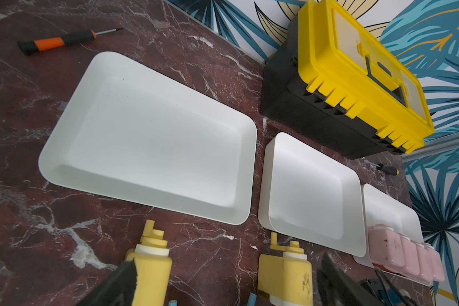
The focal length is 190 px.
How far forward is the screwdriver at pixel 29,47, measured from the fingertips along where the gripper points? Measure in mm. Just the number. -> 222
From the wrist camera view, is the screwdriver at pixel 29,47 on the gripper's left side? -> Yes.
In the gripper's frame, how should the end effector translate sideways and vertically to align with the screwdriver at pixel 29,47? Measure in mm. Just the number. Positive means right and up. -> (-260, 104)
